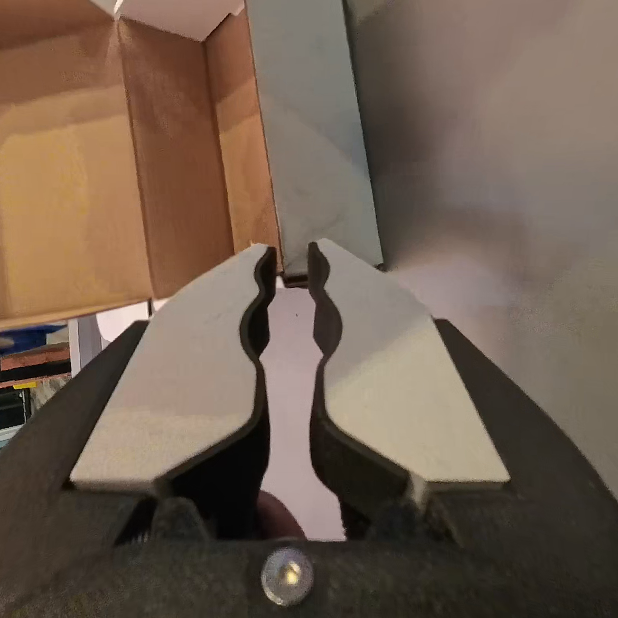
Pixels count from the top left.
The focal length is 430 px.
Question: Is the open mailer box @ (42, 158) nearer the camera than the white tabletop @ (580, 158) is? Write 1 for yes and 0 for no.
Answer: 0

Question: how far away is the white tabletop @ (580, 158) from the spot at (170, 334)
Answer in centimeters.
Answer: Estimated: 11.5 centimeters.

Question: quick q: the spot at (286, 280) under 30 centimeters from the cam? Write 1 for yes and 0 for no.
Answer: 1

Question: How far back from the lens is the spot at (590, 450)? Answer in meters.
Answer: Roughly 0.125 meters.

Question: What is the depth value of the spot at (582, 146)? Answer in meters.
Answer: Maybe 0.115 meters.

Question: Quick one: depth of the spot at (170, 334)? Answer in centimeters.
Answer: About 8.9 centimeters from the camera.

